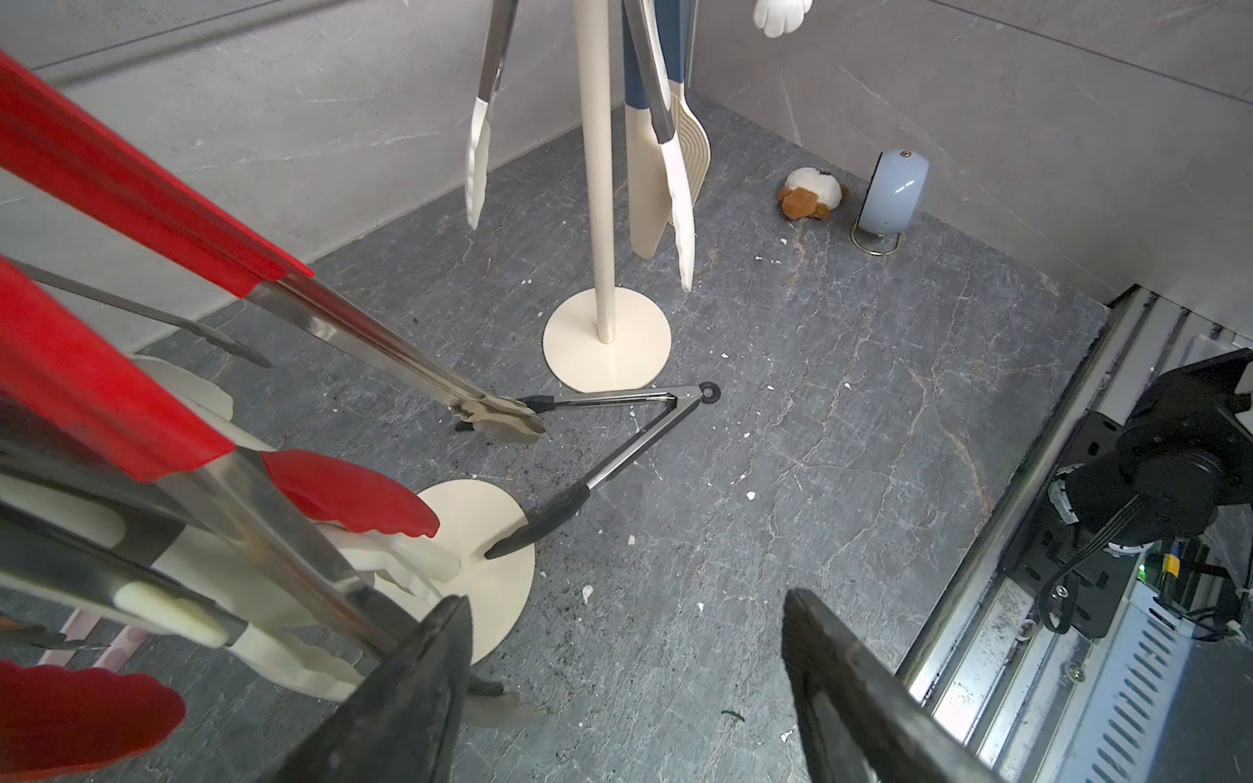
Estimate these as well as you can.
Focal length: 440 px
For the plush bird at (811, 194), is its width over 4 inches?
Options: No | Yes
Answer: No
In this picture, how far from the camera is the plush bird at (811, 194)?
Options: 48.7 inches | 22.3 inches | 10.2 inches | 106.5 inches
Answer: 22.3 inches
